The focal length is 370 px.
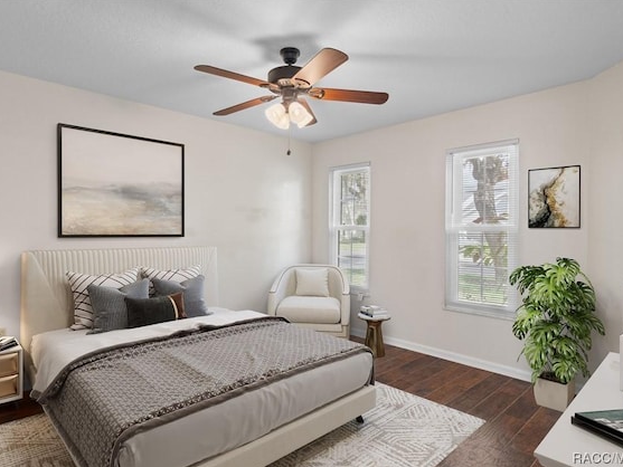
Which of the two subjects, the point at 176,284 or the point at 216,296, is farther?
the point at 216,296

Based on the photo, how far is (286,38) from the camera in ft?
8.03

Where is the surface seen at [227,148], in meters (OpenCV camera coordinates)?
(-1.05, -1.06, 4.50)

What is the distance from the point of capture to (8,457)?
2189 millimetres

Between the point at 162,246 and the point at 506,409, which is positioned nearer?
the point at 506,409

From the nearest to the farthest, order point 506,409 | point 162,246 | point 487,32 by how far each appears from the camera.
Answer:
point 487,32, point 506,409, point 162,246

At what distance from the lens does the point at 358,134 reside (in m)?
4.94

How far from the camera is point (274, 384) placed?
210 centimetres

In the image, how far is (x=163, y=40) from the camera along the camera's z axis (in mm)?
2475

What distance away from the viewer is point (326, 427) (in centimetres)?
235

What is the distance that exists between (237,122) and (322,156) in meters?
1.46

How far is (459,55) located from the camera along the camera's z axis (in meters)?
2.72

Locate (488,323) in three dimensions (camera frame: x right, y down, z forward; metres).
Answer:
(1.82, 0.93, 3.87)

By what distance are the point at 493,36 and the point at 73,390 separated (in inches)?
132

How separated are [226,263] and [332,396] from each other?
2531mm

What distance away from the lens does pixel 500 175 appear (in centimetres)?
382

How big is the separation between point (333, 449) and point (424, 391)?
126 cm

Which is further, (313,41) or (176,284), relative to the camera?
(176,284)

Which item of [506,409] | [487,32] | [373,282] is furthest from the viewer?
[373,282]

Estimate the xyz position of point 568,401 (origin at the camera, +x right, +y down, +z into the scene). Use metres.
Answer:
(2.02, 1.32, 2.96)

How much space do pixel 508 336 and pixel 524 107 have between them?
2240mm

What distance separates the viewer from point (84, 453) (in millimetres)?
1753

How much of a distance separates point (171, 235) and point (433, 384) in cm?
307
